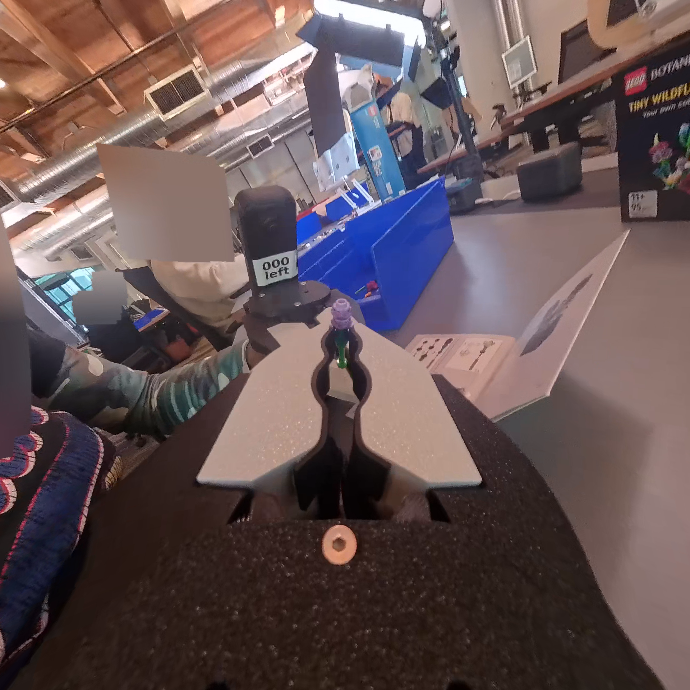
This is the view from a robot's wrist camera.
Seen from the camera, of the surface at (649, 429) and the surface at (358, 469) the further one is the surface at (649, 429).
Seen from the camera, of the surface at (130, 381) and the surface at (329, 161) the further one is the surface at (329, 161).
Seen from the camera, of the surface at (187, 325) and the surface at (455, 283) the further one is the surface at (187, 325).
The distance from the camera to the surface at (49, 0) is 2.598 m.
The actual distance between the surface at (329, 161) and the surface at (358, 469) is close to 1.442 m.
A straight line from the surface at (49, 0) to the surface at (187, 325) would be 3.344 m long.
